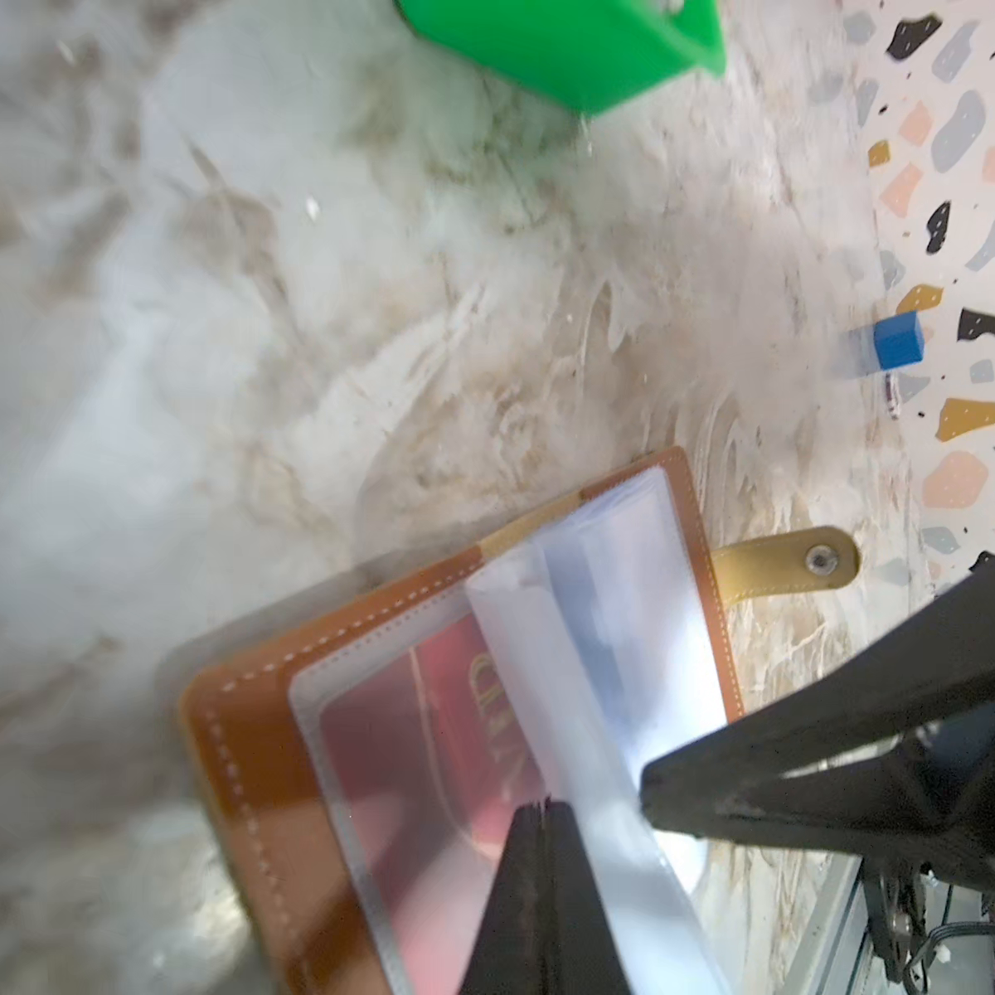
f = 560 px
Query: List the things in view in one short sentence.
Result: I can see an open brown case with clear plastic sleeves and a gold snap strap, a small blue block, part of a green object, and black gripper fingers on a marbled surface.
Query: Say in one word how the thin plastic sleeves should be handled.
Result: Gently
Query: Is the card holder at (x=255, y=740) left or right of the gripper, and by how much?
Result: left 4.5 cm
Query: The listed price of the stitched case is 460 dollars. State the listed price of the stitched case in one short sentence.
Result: The listed price of the stitched case is 460 dollars.
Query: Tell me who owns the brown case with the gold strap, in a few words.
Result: Can't tell from the photo.
